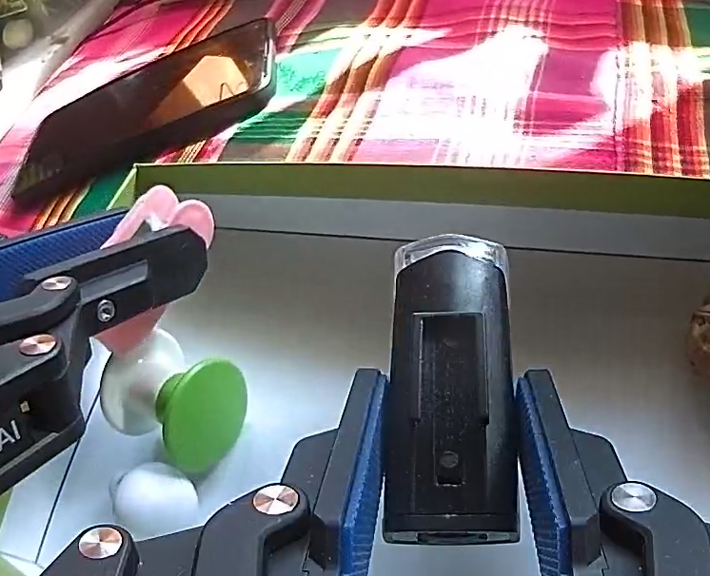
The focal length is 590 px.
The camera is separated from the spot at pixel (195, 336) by 19.3 cm.
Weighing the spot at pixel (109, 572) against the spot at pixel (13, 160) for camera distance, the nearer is the spot at pixel (109, 572).
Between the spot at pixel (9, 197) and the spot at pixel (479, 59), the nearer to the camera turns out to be the spot at pixel (479, 59).
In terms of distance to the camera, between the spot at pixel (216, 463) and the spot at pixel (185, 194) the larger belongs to the spot at pixel (185, 194).
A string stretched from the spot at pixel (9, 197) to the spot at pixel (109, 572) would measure 29.8 cm.
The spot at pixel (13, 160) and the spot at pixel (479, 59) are 28.6 cm apart.
